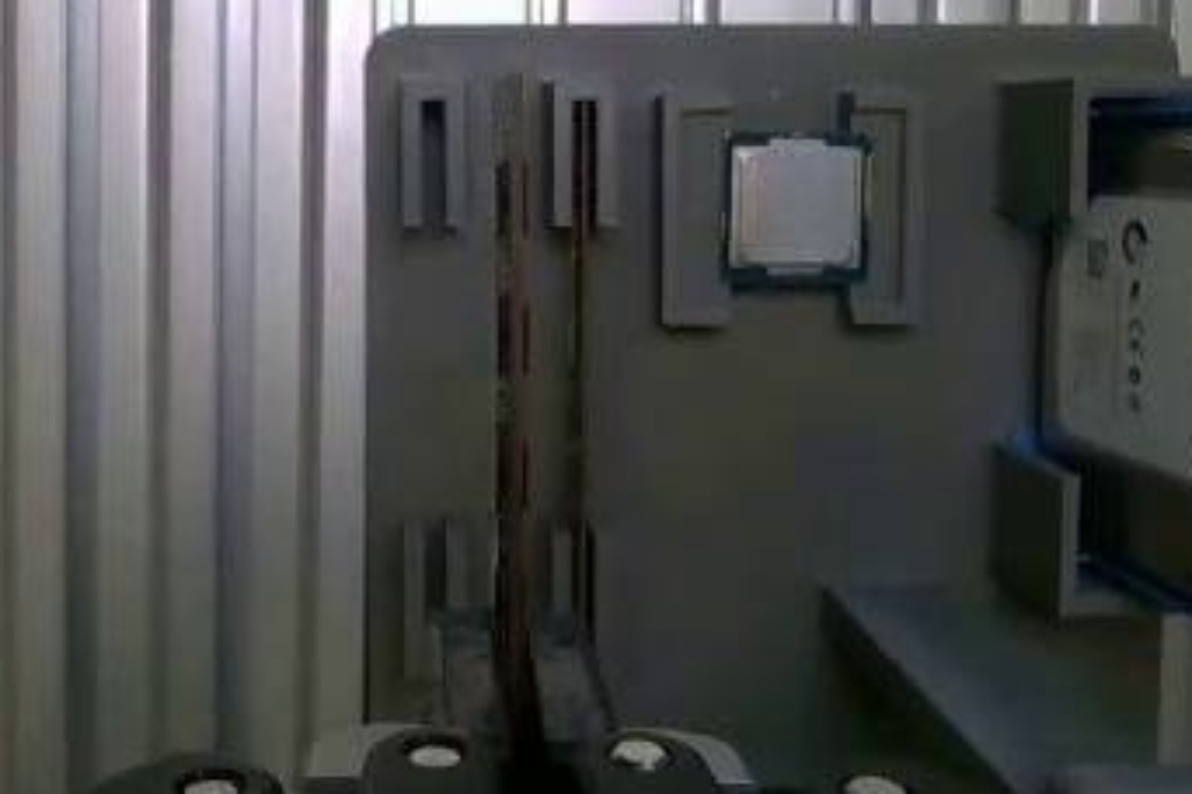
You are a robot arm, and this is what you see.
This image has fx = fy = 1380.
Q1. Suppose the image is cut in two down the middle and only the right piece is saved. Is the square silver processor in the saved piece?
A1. Yes.

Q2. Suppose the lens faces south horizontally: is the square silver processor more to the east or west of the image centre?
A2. West.

